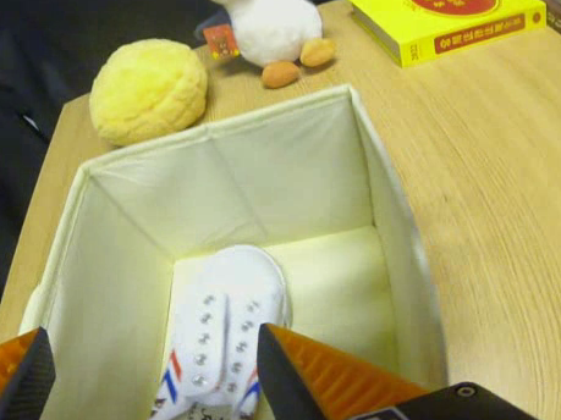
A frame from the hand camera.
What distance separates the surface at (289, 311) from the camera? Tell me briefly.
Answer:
That's 31 centimetres.
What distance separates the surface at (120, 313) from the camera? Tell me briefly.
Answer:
That's 26 centimetres.
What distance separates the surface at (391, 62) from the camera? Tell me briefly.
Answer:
That's 48 centimetres.
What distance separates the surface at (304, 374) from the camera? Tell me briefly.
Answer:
That's 12 centimetres.
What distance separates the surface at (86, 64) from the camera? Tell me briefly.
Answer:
That's 78 centimetres.
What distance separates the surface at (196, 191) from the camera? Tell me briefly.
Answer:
That's 29 centimetres.
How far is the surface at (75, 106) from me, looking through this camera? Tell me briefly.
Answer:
Somewhere near 66 centimetres.
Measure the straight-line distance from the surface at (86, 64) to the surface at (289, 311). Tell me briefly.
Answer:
80 centimetres or so.
